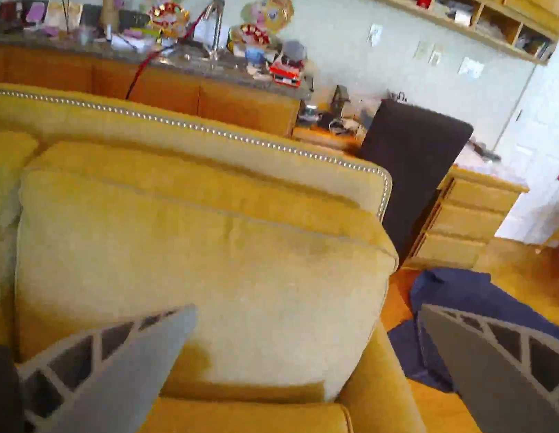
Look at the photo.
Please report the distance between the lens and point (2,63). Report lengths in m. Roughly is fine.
1.3
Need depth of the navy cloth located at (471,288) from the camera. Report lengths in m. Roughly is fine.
1.9
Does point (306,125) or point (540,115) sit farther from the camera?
point (540,115)
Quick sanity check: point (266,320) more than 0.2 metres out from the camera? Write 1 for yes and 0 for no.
1
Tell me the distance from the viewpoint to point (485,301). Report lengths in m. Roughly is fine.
1.8
